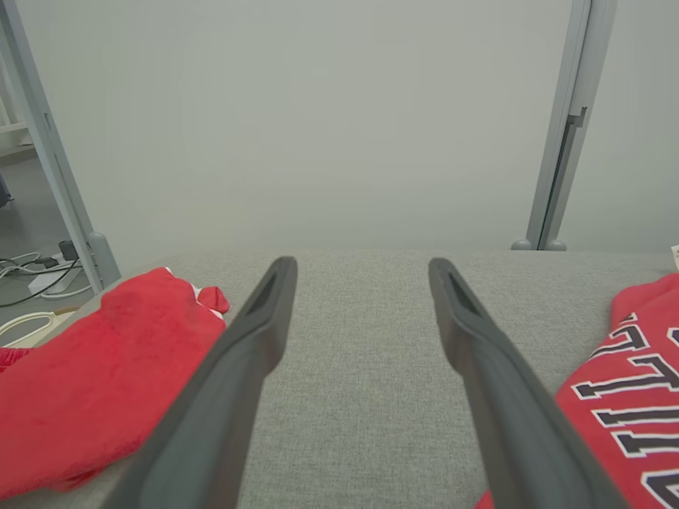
Query: Does the surface at column 56, row 223 lie farther from the camera than the surface at column 222, row 274? True or false?
Result: True
Query: i need the depth for the surface at column 199, row 156
In centimetres, please. Roughly is fine. Write numbers in words.
Result: Seventy centimetres
Query: How far is the surface at column 51, row 457 from me, looking through this camera? In centimetres, please. Roughly is fine. Write numbers in words.
Result: Nineteen centimetres
